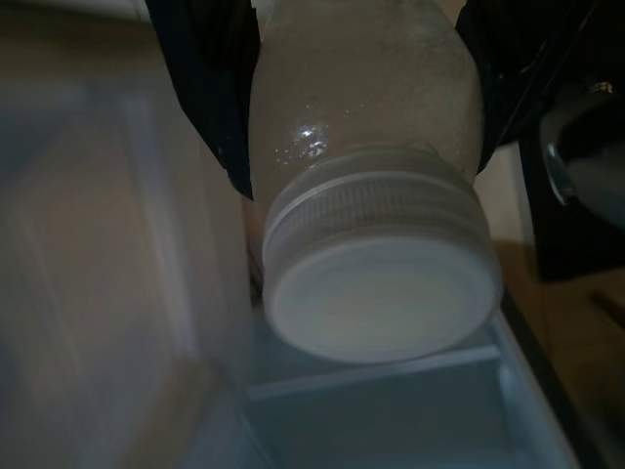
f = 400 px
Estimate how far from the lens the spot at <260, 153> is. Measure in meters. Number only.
0.076

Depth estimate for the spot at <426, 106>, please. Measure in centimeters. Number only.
7.1

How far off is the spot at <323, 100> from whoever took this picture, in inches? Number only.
2.9

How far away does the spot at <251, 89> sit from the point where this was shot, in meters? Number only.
0.077

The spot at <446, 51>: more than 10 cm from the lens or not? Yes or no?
no

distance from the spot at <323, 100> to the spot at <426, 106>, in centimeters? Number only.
1.9

